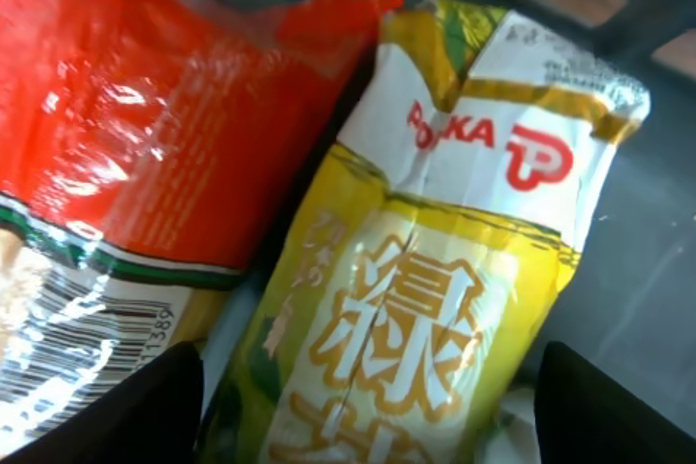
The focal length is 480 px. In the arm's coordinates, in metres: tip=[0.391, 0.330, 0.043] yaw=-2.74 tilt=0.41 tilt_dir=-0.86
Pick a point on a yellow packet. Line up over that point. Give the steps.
Yellow packet: at (433, 303)
Spot straight below the gripper: (357, 369)
Offset right in the picture ≈ 0.013 m
Offset up in the picture ≈ 0.021 m
Picture right, in the arm's axes = (cos(yaw), sin(yaw)) = (cos(-2.74), sin(-2.74)) = (-0.920, -0.391)
Picture up, in the arm's axes = (-sin(yaw), cos(yaw)) = (0.391, -0.920)
Move = offset right × picture right + offset up × picture up = 0.013 × (-0.920, -0.391) + 0.021 × (0.391, -0.920) = (-0.004, -0.024) m
Goal = tip + move = (0.391, 0.330) + (-0.004, -0.024) = (0.387, 0.306) m
Length of the move = √((-0.004)² + (-0.024)²) = 0.024 m
Lined up before moving (within 0.02 m)? 0.024 ≥ 0.02, so no
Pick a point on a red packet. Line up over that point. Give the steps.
Red packet: at (82, 128)
Spot straight below the gripper: (357, 369)
Offset right in the picture ≈ -0.046 m
Offset up in the picture ≈ 0.047 m
Picture right, in the arm's axes = (cos(yaw), sin(yaw)) = (cos(-2.74), sin(-2.74)) = (-0.920, -0.391)
Picture up, in the arm's axes = (-sin(yaw), cos(yaw)) = (0.391, -0.920)
Move = offset right × picture right + offset up × picture up = -0.046 × (-0.920, -0.391) + 0.047 × (0.391, -0.920) = (0.061, -0.025) m
Goal = tip + move = (0.391, 0.330) + (0.061, -0.025) = (0.452, 0.305) m
Length of the move = √(0.061² + (-0.025)²) = 0.066 m
Lined up before moving (within 0.02 m)? 0.066 ≥ 0.02, so no
